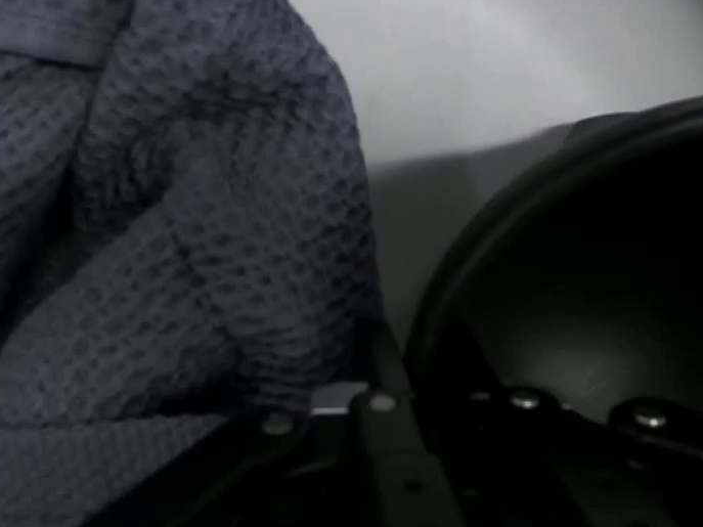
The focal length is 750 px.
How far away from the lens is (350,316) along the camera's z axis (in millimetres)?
168

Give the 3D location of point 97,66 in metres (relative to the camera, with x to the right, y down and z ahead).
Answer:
(-0.054, -0.042, 0.156)

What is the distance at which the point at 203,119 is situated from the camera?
0.16 metres

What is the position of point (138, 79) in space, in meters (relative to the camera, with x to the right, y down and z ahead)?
(-0.044, -0.038, 0.151)

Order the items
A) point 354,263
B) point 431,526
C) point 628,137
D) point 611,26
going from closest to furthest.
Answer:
point 431,526 → point 628,137 → point 354,263 → point 611,26

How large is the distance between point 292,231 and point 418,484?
0.240 ft

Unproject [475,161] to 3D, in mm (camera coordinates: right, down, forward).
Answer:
(32, -27, 202)

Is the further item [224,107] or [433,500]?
[224,107]

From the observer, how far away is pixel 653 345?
20.2cm

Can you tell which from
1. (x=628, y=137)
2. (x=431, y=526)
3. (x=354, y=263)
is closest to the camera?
(x=431, y=526)

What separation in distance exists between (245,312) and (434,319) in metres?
0.04

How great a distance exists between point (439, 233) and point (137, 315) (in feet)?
0.29

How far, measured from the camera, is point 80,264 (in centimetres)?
17.3

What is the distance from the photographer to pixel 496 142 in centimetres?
20.1

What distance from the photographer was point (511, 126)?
200 millimetres

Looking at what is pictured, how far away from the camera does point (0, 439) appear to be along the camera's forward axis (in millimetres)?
152

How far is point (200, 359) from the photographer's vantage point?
0.518ft

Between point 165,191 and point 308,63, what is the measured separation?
4.1cm

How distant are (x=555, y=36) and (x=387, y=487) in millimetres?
137

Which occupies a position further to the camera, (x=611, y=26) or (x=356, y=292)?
(x=611, y=26)

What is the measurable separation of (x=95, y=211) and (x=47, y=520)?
0.07m

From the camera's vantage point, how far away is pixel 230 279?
0.15m
